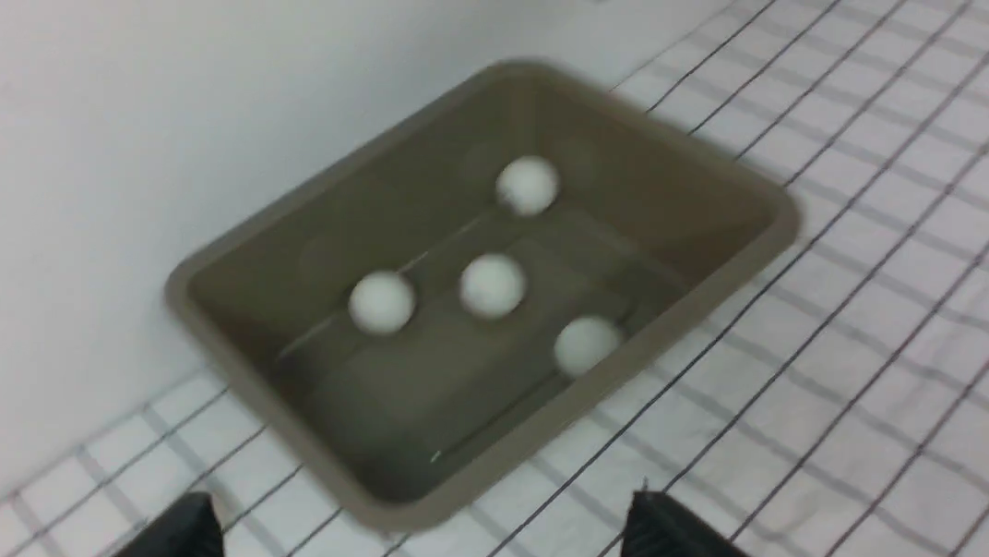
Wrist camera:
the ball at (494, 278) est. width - 1.5 inches.
